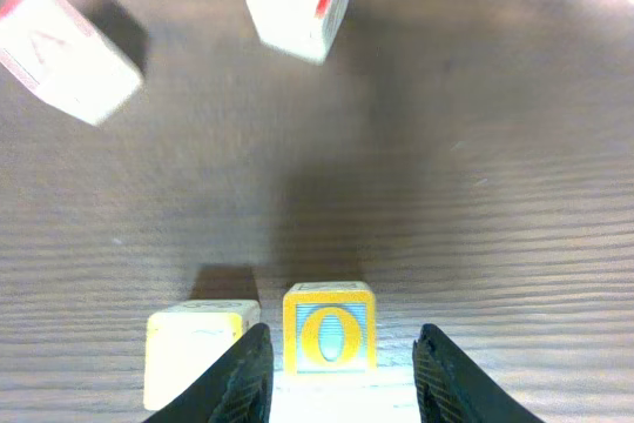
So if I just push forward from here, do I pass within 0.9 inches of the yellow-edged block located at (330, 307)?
Yes.
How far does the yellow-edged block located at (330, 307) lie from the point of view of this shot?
4.9 inches.
